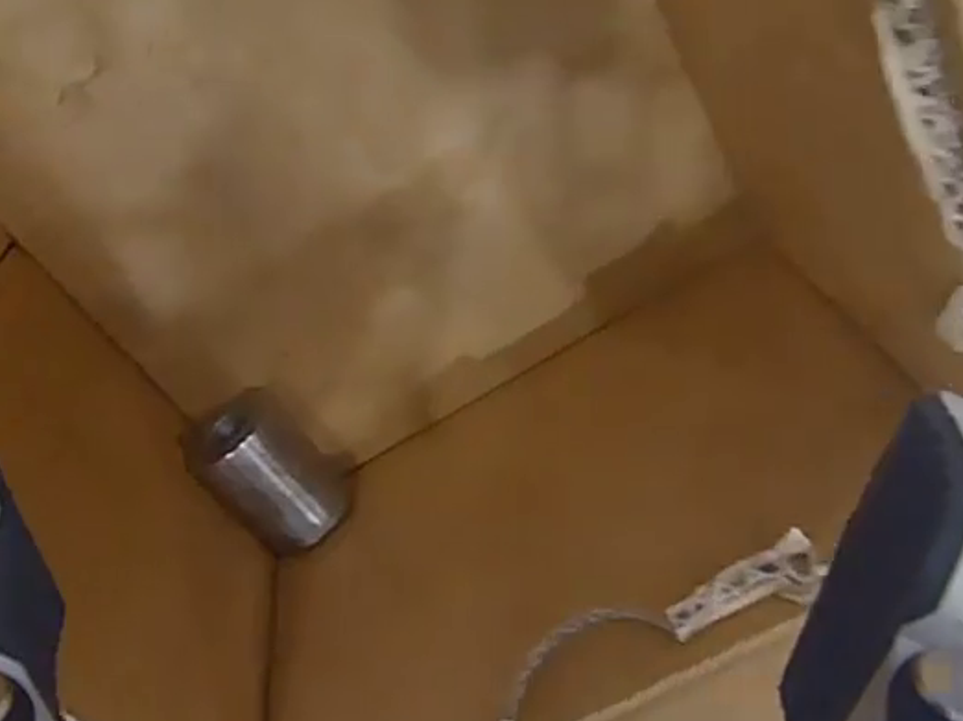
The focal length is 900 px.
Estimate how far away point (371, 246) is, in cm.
31.7
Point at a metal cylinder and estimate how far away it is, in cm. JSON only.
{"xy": [275, 480], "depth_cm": 32.8}
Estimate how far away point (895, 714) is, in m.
0.074
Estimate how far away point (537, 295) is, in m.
0.335
